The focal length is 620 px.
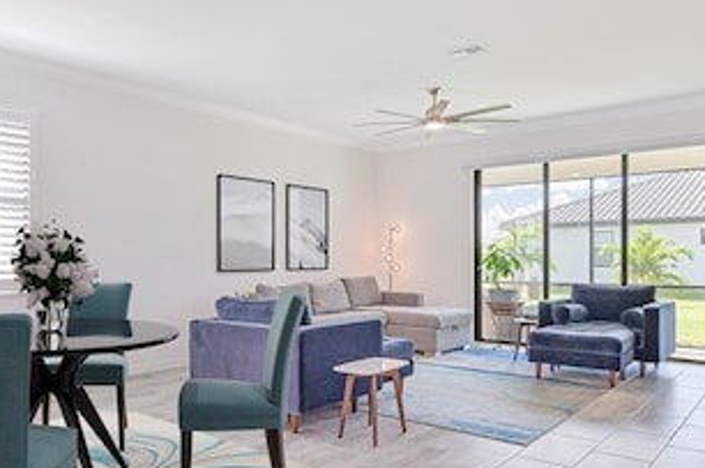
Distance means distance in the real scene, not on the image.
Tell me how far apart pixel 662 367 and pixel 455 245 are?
2799mm

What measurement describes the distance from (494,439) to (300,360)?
131 cm

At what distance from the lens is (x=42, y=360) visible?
2675 mm

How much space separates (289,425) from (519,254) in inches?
191

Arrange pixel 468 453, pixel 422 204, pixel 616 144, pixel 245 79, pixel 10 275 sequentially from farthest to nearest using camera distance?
1. pixel 422 204
2. pixel 616 144
3. pixel 245 79
4. pixel 10 275
5. pixel 468 453

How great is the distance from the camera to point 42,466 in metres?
1.84

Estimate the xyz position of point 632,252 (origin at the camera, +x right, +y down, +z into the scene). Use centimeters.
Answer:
(305, 23, 737)

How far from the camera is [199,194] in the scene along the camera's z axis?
640 cm

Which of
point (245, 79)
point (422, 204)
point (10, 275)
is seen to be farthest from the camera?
point (422, 204)

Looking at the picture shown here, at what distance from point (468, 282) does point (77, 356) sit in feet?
20.9

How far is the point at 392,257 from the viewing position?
29.5ft

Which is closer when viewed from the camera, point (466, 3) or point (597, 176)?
point (466, 3)

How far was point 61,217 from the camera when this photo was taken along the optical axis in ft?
16.4

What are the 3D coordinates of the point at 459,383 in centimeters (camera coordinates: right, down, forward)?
(91, 133, 554)

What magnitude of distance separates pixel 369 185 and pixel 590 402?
4.86m

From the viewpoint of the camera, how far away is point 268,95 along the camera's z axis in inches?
246

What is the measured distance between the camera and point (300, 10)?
4142 mm

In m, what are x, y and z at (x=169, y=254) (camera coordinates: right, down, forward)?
(-1.87, 0.21, 6.00)

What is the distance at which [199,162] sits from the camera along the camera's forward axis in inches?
253

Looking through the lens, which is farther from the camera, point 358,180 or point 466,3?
point 358,180

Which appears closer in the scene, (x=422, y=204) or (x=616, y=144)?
(x=616, y=144)

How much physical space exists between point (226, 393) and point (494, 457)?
5.58 feet

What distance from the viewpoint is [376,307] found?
793cm
